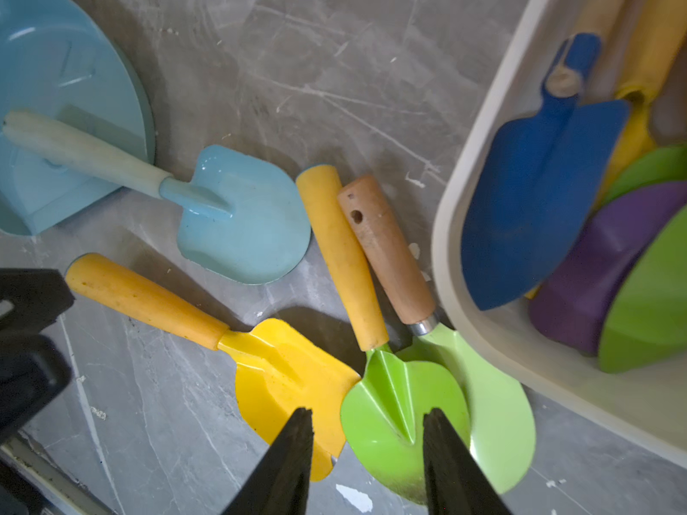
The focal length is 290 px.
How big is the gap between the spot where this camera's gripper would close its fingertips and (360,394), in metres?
0.070

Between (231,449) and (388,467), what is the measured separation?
0.381ft

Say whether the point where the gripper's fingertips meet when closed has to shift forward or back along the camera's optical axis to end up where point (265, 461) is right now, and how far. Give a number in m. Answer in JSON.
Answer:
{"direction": "back", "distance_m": 0.023}

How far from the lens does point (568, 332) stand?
14.5cm

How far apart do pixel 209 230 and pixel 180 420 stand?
0.438 ft

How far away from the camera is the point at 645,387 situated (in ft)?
0.425

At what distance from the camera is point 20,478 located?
0.254 metres

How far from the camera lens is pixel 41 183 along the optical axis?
22.6 centimetres

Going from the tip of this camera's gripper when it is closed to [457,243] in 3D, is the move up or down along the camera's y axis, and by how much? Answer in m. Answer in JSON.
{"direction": "up", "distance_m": 0.056}

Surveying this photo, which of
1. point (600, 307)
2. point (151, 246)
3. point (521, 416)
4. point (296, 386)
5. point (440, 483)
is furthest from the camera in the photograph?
point (151, 246)

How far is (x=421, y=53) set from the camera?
0.171 metres

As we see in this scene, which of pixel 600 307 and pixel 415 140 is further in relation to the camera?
pixel 415 140

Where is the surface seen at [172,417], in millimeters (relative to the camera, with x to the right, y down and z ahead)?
(-126, 110, 223)

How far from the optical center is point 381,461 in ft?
0.555

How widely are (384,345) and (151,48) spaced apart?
244 millimetres

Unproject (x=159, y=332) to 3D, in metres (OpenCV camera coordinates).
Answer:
(-0.134, 0.051, 0.222)

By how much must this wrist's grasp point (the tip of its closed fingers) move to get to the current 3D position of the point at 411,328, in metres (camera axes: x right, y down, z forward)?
(0.033, -0.012, 0.072)

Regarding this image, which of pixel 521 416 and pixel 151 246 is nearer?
pixel 521 416

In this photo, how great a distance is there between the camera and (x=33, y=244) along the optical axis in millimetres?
243

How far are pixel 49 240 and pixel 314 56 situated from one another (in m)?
0.240

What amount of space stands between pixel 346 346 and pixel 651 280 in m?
0.157

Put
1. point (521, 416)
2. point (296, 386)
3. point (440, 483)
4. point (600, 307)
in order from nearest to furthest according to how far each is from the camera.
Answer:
point (440, 483) < point (600, 307) < point (521, 416) < point (296, 386)

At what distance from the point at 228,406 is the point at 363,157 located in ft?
0.612

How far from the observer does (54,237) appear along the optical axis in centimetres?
23.9

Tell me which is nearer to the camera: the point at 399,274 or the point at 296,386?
the point at 399,274

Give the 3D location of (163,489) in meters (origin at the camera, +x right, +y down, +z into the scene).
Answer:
(-0.135, 0.163, 0.228)

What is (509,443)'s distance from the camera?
162mm
